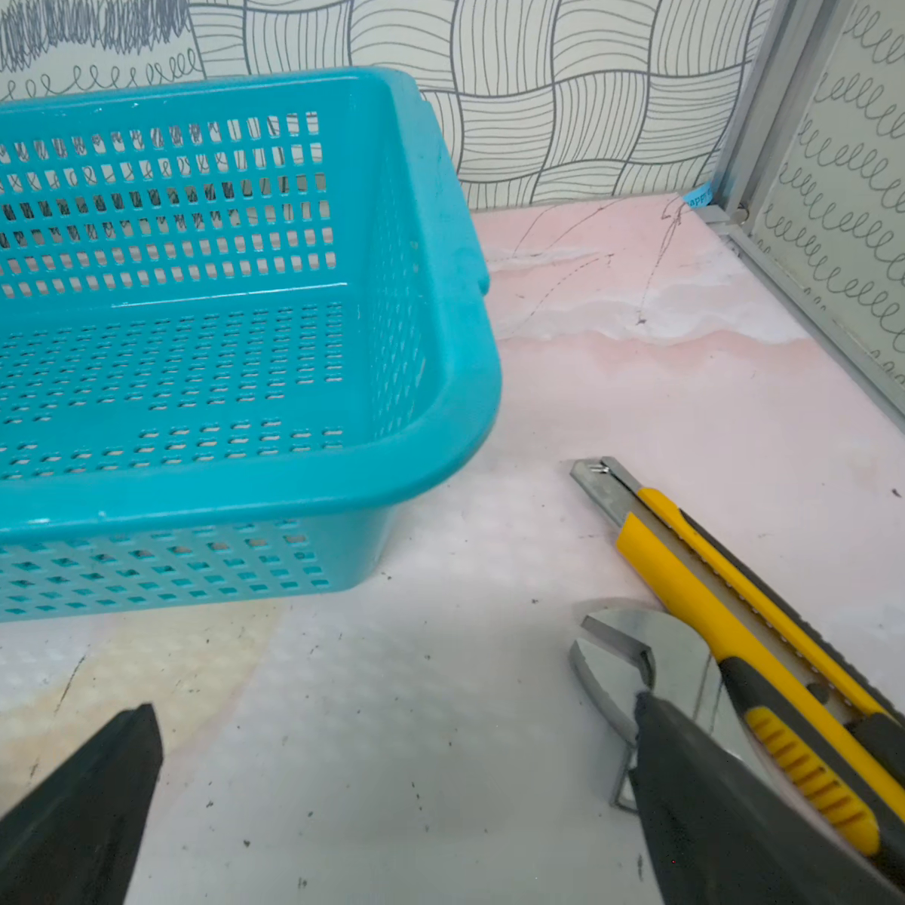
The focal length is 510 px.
The basket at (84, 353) sits 291 millimetres from the camera.
Aligning the claw with the basket in the gripper frame takes 176 millimetres left and 2 millimetres up.
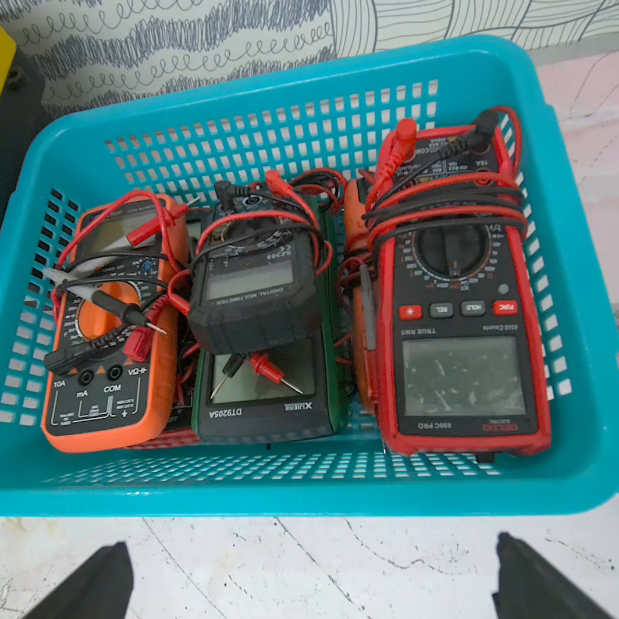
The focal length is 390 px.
The basket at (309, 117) sits 284 millimetres from the camera.
Aligning the claw with the black multimeter at (255, 296) in the gripper frame takes 27 millimetres left and 21 millimetres up.
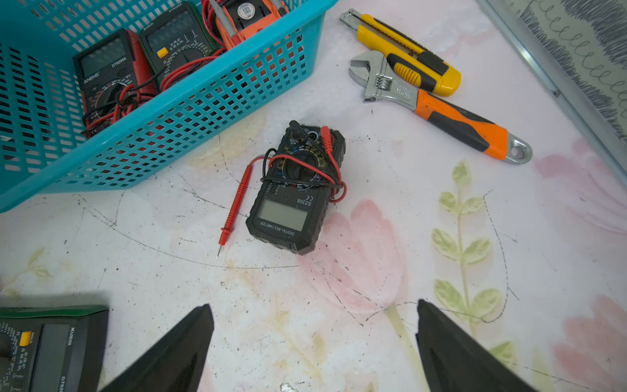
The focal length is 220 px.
The green multimeter at (53, 340) sits 226 millimetres from the camera.
Aligning the claw with the green multimeter at (53, 340) in the gripper frame takes 266 millimetres left and 141 millimetres down.
